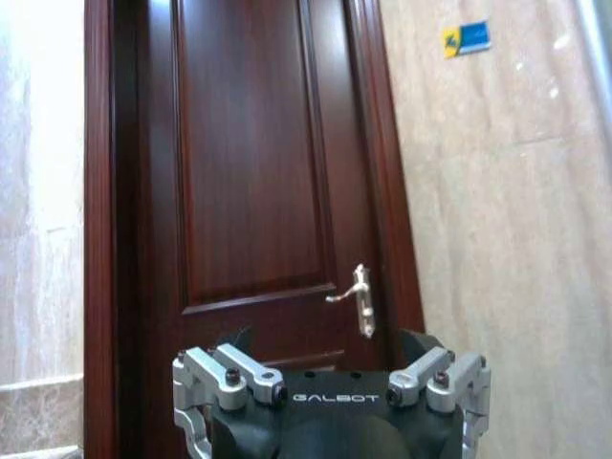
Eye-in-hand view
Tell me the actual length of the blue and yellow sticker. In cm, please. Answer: about 12.6 centimeters
